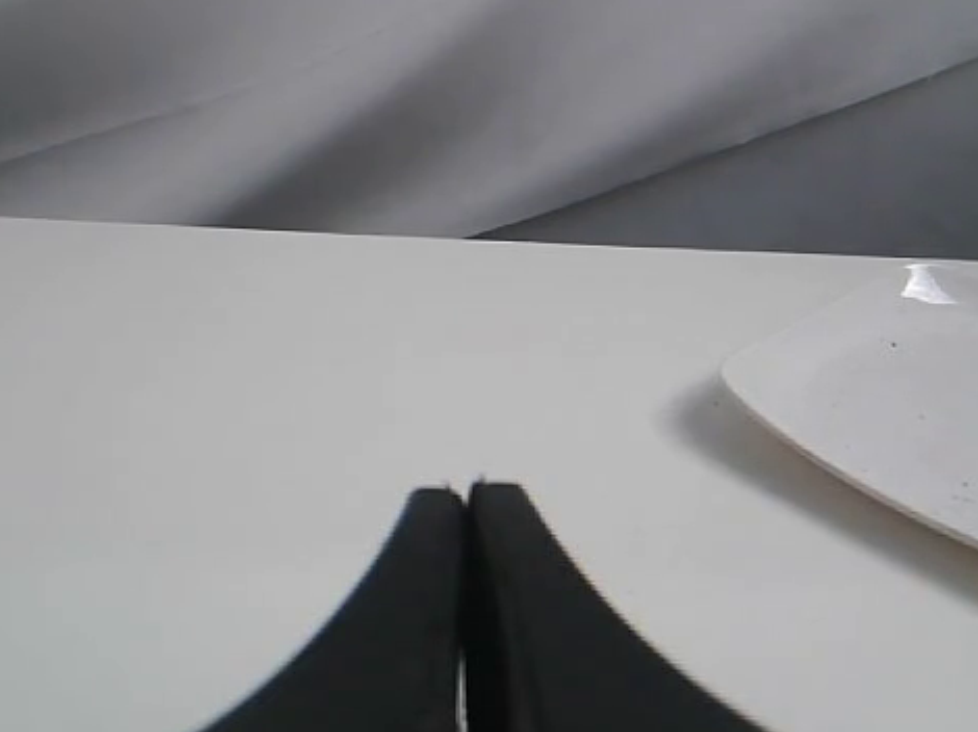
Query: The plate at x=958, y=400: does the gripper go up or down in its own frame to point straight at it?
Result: Shift down.
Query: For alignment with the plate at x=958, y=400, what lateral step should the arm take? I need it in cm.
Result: Just about 23.5 centimetres to the right.
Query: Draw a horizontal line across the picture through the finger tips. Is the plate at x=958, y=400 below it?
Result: No.
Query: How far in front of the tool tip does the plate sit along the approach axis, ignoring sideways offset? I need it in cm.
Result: Estimated 34.5 centimetres.
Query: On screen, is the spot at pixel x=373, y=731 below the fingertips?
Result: Yes.
